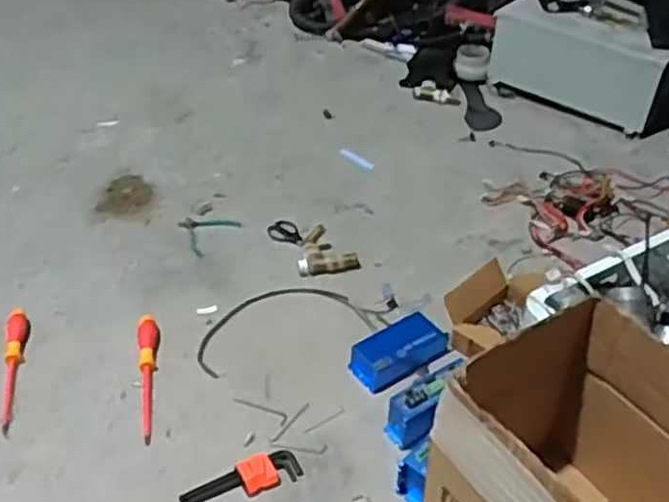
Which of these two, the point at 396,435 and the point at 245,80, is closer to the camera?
the point at 396,435

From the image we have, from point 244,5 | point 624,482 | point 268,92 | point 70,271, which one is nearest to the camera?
point 624,482

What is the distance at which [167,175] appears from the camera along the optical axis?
163.3 centimetres

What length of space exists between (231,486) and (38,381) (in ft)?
1.23

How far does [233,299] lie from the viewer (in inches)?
53.10

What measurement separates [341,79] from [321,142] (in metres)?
0.27

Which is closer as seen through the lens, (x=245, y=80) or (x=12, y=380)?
(x=12, y=380)

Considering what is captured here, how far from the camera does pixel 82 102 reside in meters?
1.87

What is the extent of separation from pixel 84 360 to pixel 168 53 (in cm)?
112.4

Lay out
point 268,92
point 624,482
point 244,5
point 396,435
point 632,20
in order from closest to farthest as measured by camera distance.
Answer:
1. point 624,482
2. point 396,435
3. point 632,20
4. point 268,92
5. point 244,5

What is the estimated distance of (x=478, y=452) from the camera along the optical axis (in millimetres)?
826

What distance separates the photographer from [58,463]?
1.09 m

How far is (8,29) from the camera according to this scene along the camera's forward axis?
2083 mm

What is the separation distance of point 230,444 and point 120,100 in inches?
42.29

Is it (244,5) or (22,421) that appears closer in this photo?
(22,421)

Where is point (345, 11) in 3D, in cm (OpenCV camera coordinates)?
(2.8, -64.0, 202.6)

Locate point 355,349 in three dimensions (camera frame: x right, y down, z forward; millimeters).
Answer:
(34, 159, 1224)

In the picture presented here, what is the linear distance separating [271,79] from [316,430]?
41.31 inches

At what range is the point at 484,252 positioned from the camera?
4.776 ft

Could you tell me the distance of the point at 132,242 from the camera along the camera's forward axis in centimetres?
147.3

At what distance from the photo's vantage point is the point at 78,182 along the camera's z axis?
1613mm

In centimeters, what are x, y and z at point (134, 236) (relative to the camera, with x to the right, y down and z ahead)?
(-39.4, -2.8, 148.5)

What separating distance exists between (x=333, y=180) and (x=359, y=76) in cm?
40.6
